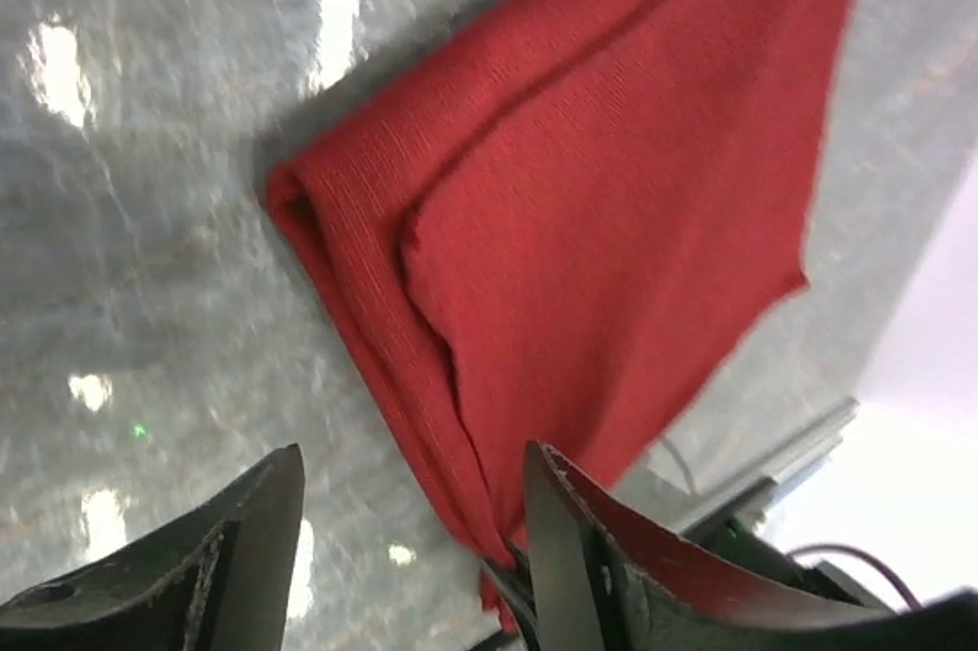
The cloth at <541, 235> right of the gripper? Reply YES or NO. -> YES.
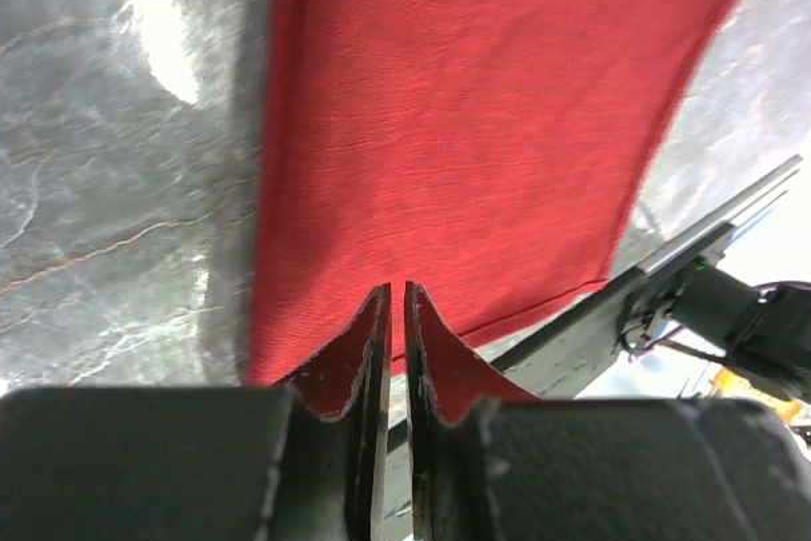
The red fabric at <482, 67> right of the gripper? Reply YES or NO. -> YES.
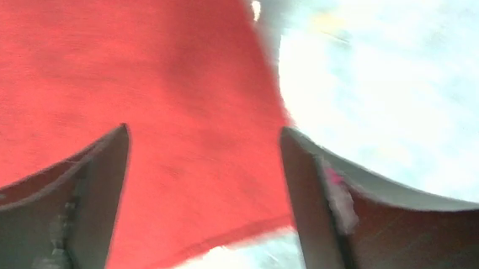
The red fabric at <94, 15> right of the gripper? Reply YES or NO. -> NO.
